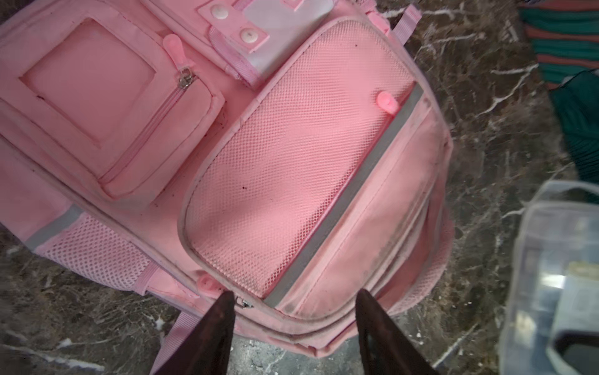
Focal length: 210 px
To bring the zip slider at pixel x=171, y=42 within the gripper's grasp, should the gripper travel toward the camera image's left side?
yes
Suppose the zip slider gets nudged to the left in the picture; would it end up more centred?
no
